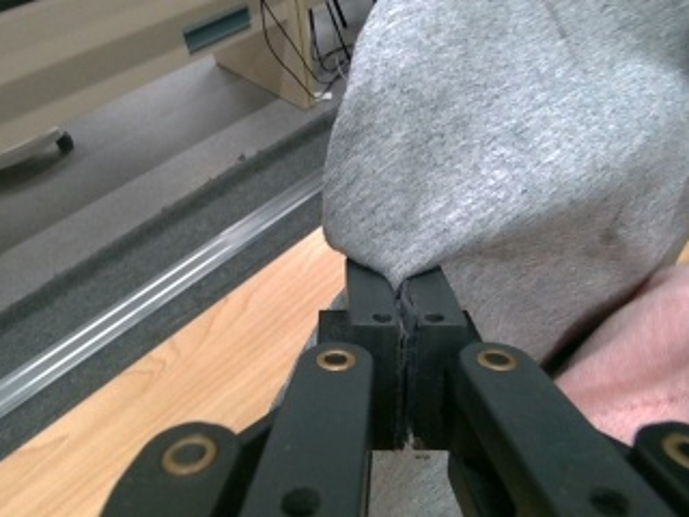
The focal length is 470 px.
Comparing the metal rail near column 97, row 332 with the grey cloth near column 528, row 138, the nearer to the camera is the grey cloth.
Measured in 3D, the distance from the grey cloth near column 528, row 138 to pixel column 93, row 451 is 35.0 cm.
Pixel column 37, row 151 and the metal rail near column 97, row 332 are 78.1 cm apart.
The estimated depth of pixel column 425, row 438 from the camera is 8.3 cm.
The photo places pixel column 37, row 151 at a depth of 150.0 cm.
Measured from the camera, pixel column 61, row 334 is 109.9 cm away.
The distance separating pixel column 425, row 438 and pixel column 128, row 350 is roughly 112.0 cm.
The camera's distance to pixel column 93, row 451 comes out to 32.5 cm.
